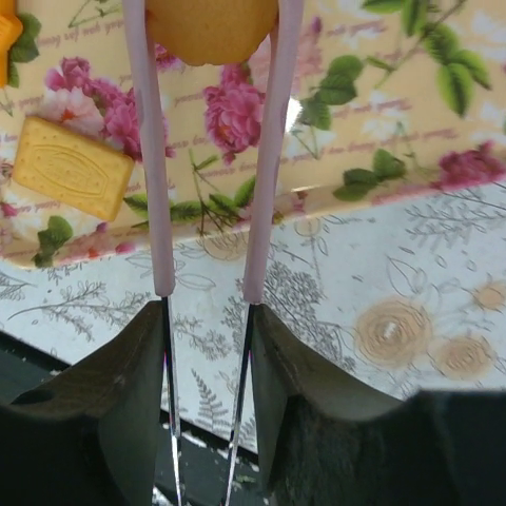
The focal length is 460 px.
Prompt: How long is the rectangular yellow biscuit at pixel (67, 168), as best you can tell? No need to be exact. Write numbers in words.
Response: Fifty-six millimetres

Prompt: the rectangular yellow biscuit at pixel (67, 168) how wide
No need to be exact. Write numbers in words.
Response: Thirty-five millimetres

